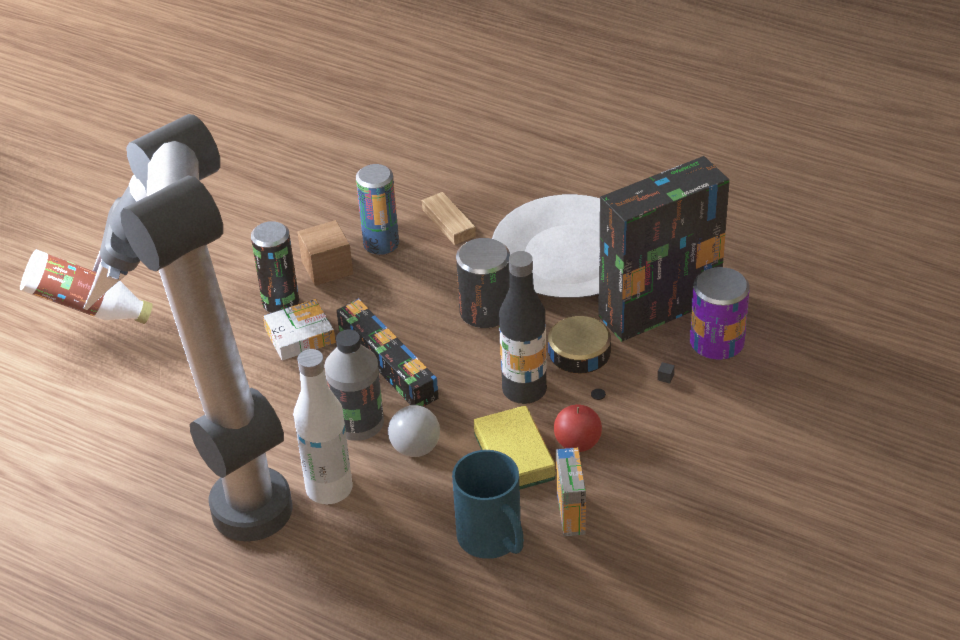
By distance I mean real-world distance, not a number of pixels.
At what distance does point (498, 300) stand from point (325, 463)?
38.2cm

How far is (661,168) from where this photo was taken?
267.9 centimetres

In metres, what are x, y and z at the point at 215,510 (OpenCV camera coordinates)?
(-0.328, 0.236, 2.167)

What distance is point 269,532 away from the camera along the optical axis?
7.116ft

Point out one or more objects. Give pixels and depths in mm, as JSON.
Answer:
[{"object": "can", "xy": [719, 313], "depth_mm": 2310}, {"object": "block", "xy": [448, 218], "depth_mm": 2580}]

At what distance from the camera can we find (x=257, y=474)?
2.127 metres

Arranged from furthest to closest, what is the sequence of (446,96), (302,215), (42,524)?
(446,96) > (302,215) > (42,524)

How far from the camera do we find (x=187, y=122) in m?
2.108

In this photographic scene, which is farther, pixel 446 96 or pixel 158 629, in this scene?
pixel 446 96

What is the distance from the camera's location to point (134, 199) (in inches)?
84.65

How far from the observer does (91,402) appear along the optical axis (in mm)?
2361

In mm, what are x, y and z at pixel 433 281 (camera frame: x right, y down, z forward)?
(-67, -55, 2511)

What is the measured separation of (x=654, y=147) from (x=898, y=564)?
861 mm

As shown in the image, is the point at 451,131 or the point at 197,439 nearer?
the point at 197,439

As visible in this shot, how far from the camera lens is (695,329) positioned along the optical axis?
7.734 feet

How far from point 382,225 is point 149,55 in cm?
68.0

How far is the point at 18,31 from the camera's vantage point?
3.019m

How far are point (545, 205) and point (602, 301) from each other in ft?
0.804
